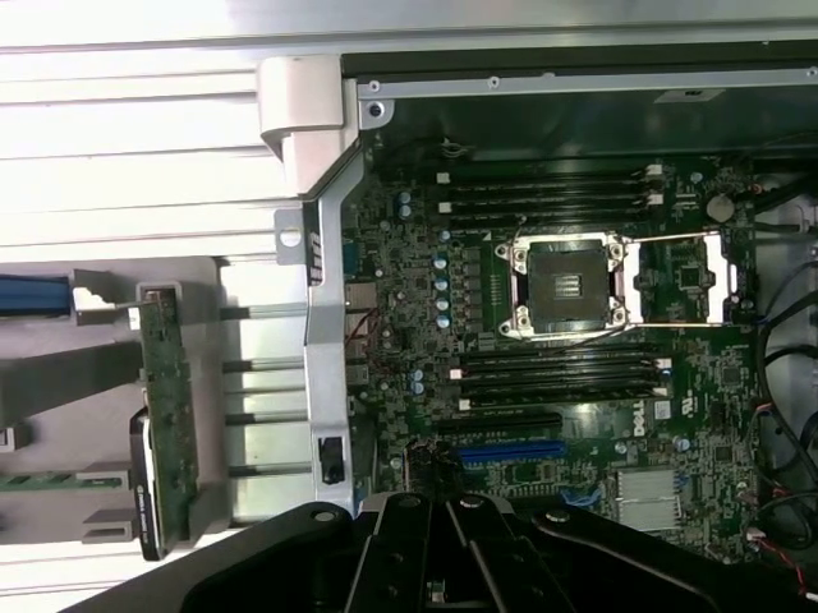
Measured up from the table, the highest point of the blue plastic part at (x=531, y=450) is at 0.019m.
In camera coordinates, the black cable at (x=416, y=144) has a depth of 0.299m.
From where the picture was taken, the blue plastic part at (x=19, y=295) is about 0.286m away.
